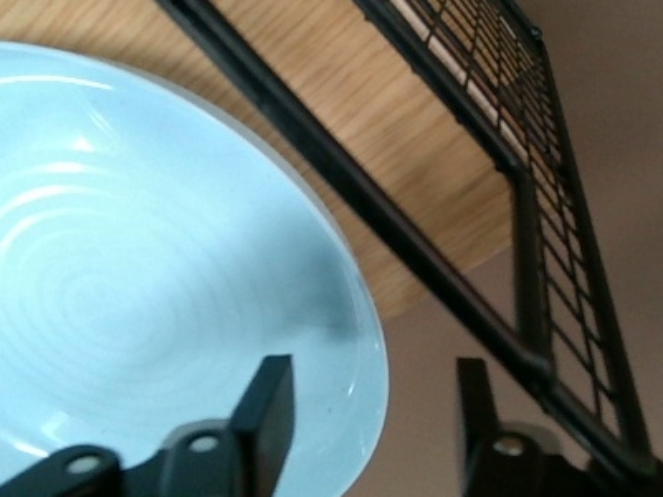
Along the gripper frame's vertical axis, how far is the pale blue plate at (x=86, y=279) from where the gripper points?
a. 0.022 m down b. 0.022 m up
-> b
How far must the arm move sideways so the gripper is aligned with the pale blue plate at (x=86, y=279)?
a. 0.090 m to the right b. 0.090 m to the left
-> b
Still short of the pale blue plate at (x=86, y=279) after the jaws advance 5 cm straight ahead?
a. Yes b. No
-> b
